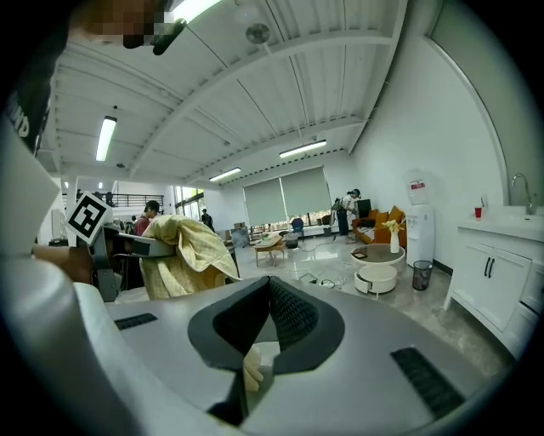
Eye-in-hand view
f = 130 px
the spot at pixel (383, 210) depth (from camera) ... 95.9in
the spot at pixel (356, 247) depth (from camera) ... 99.6in
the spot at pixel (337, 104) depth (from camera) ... 71.0in
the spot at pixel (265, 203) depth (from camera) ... 193.6in
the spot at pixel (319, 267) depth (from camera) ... 81.9in
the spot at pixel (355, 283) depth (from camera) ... 49.1in
